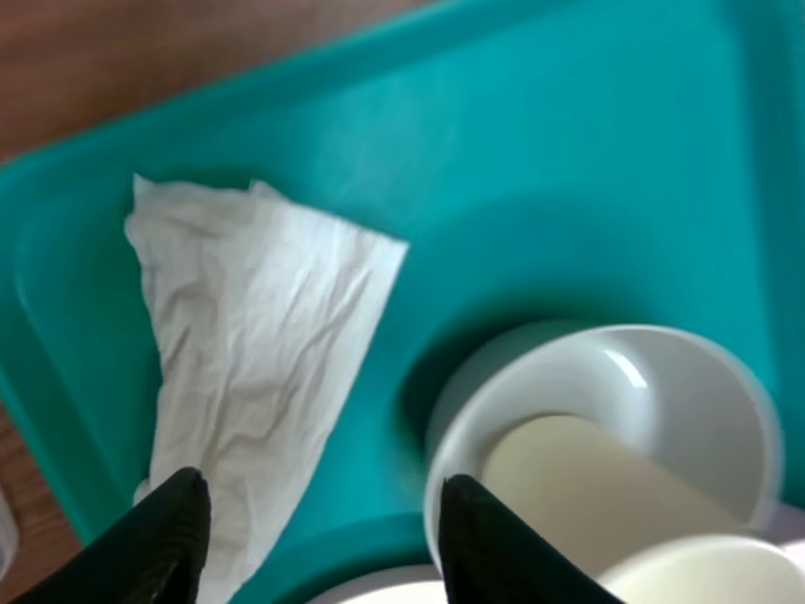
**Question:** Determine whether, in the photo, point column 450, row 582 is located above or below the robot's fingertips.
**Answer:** below

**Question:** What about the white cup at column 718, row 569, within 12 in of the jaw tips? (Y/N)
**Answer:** Y

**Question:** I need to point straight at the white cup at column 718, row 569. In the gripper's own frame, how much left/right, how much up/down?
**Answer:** 4.1 in to the right; 2.2 in down

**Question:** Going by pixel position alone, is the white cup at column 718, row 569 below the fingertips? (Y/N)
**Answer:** Y

